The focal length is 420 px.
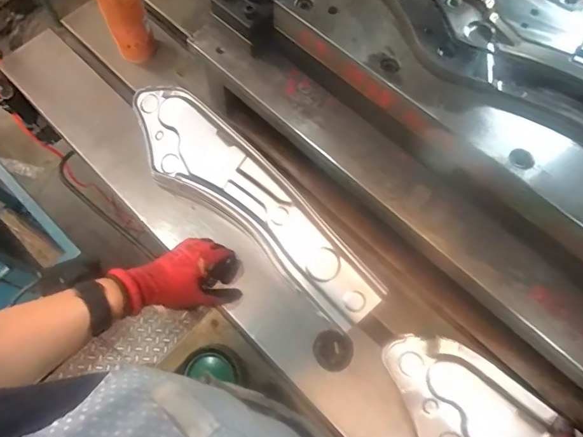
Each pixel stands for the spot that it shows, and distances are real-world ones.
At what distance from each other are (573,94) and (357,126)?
0.214 m

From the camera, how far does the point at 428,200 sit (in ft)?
1.590

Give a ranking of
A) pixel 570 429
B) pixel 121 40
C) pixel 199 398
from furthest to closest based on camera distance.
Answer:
1. pixel 121 40
2. pixel 570 429
3. pixel 199 398

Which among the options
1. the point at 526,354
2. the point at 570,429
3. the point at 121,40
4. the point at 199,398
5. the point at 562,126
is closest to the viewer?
the point at 199,398

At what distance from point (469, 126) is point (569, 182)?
10.1 centimetres

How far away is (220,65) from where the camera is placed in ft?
1.810

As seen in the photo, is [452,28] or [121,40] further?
[121,40]

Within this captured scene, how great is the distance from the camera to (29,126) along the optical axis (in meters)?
0.774

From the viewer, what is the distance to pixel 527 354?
1.801 ft

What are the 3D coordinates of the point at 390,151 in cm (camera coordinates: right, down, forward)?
(11.5, -8.0, 50.9)

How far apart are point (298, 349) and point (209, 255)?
173 millimetres

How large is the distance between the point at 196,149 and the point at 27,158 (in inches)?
62.65

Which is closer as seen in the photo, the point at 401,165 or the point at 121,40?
the point at 401,165

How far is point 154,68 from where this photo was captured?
2.466 ft

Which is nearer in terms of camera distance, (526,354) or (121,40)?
(526,354)

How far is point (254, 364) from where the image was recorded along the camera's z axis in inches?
24.24

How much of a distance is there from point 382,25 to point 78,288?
44.6cm

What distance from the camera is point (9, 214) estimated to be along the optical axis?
1434 mm

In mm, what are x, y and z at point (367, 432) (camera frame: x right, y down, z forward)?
(92, 268, 545)

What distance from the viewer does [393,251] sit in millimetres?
591

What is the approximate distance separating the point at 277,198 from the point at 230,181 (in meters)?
0.072

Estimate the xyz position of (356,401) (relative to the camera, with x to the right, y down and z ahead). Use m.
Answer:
(0.081, 0.235, 0.558)

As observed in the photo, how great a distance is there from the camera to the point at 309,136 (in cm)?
52.8
